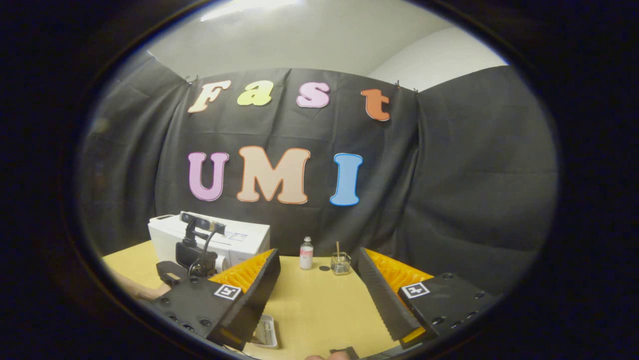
**What is the depth value of the small bottle at 306,253?**
About 26.0 inches

**I'd like the distance from the camera to the bench at 319,304.**
About 16.1 inches

**which one is more distant pixel 295,193 or the microwave oven at 235,240**
Pixel 295,193

**Please give distance of the bench at 319,304 from pixel 391,266.**
About 20.2 inches

**Depth reading at pixel 222,131?**
About 28.7 inches

**Pixel 221,157 is how far from the camera?**
About 28.5 inches

**Which is the more faraway one, pixel 329,246 or pixel 391,266?**
Pixel 329,246

**Where along the depth axis is pixel 324,109, counting from the camera?**
About 32.0 inches

